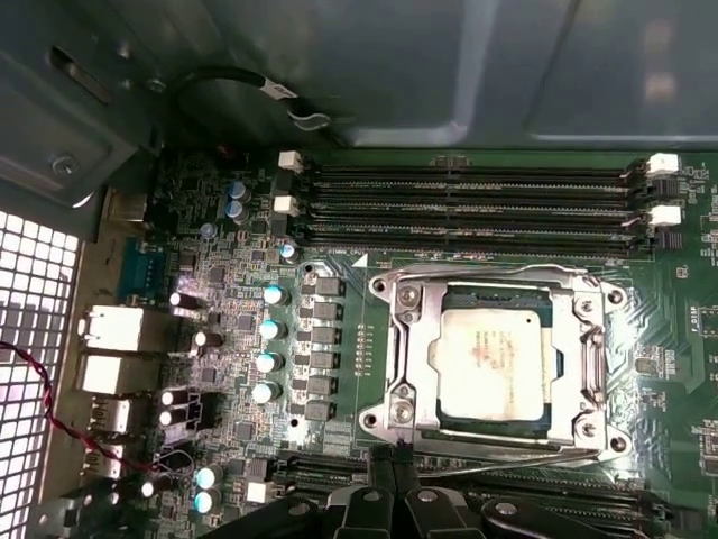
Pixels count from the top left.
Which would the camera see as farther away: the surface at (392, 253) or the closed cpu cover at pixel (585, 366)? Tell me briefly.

The surface at (392, 253) is farther.

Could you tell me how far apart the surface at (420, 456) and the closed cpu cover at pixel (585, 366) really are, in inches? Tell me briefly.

About 2.8 inches.

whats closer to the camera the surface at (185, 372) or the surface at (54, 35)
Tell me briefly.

The surface at (54, 35), it seems.

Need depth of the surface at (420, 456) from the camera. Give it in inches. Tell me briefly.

About 6.9 inches.

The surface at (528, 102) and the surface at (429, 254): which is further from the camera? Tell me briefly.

The surface at (429, 254) is more distant.

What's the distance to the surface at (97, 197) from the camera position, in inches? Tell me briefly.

Close to 7.2 inches.

